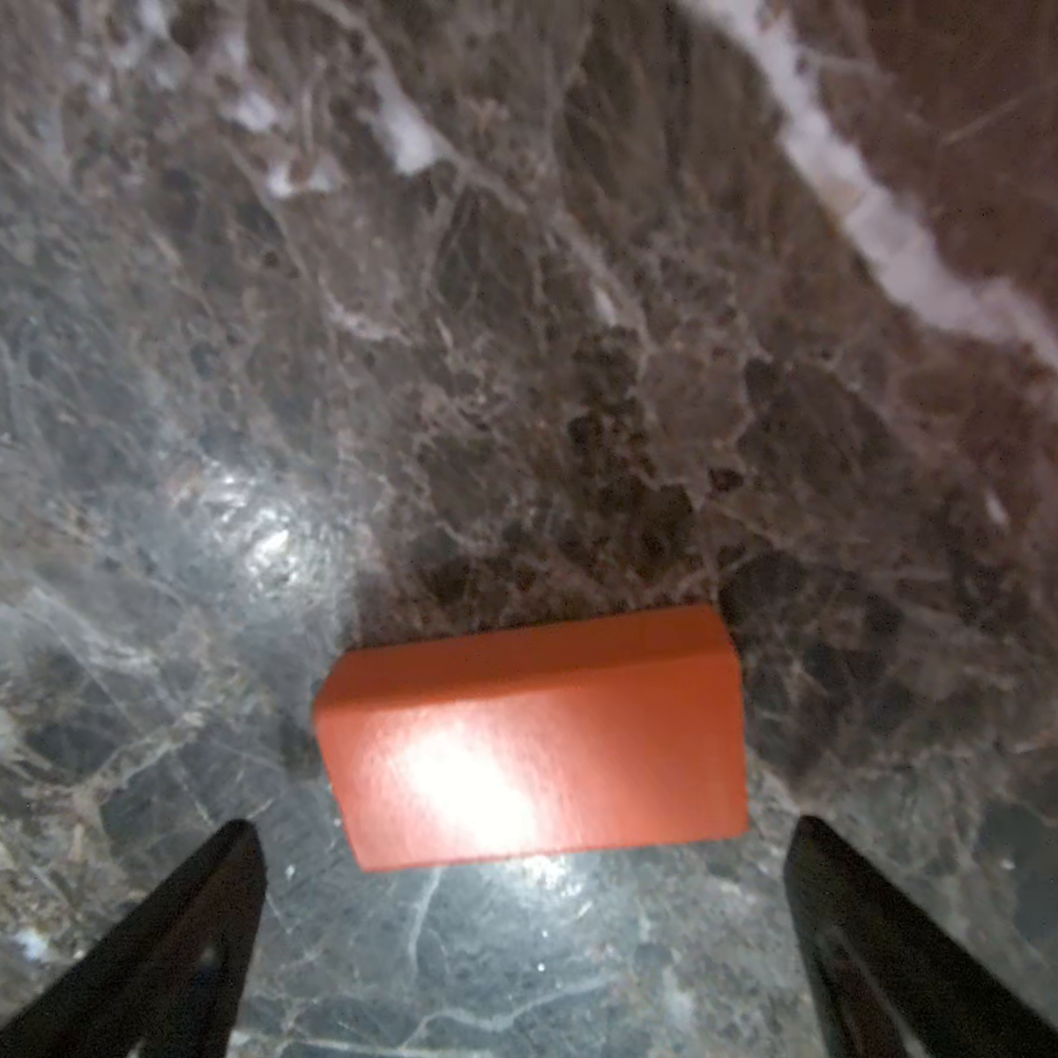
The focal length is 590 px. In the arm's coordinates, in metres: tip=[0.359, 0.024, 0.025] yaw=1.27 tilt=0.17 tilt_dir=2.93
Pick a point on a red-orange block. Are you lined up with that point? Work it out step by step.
Red-orange block: pixel (532, 733)
Where the gripper would land: (517, 849)
Error right in the picture ≈ 0.003 m
Error up in the picture ≈ 0.025 m
Picture right, in the arm's axes = (cos(yaw), sin(yaw)) = (cos(1.27), sin(1.27)) = (0.296, 0.955)
Picture up, in the arm's axes = (-sin(yaw), cos(yaw)) = (-0.955, 0.296)
Move = error right · picture right + error up · picture up = 0.003 · (0.296, 0.955) + 0.025 · (-0.955, 0.296) = (-0.023, 0.010) m
Goal = tip + move = (0.359, 0.024) + (-0.023, 0.010) = (0.336, 0.034) m
Length of the move = √((-0.023)² + 0.010²) = 0.025 m
Lined up (within 0.02 m)? 0.025 ≥ 0.02, so no
